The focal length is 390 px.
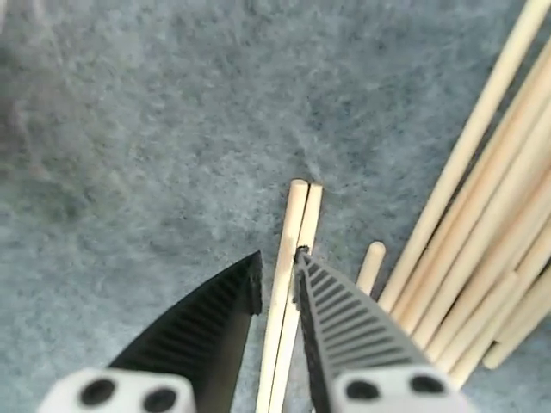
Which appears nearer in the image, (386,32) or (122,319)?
(386,32)

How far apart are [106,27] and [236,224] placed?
0.232 ft

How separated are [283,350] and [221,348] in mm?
68

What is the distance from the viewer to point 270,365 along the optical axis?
6.15 inches

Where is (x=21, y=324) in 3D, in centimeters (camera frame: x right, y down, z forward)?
(-10.5, 5.0, 16.2)

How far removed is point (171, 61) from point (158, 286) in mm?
81

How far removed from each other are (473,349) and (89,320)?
148 mm

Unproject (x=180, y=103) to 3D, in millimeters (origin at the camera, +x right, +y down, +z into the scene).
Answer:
(-29, -31, 119)

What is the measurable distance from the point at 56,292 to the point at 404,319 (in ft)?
0.436

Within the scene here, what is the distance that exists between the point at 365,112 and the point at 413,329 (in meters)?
0.081

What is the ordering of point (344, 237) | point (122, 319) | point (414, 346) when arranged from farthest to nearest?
point (122, 319), point (344, 237), point (414, 346)

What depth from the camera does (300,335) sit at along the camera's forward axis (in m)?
0.154

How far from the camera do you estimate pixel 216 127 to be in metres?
0.121

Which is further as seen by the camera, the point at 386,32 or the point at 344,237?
the point at 344,237

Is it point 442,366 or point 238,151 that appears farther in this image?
point 442,366

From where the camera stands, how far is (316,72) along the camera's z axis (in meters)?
0.112

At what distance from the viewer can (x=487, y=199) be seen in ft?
0.393

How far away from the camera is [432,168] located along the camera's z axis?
12.1 centimetres

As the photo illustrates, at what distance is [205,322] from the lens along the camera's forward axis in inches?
3.88

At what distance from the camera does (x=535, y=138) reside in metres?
0.111

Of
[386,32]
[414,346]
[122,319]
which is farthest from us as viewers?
[122,319]

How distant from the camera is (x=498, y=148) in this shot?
4.48 inches

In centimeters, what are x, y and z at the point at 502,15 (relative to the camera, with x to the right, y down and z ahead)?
(6.0, -5.0, 10.2)
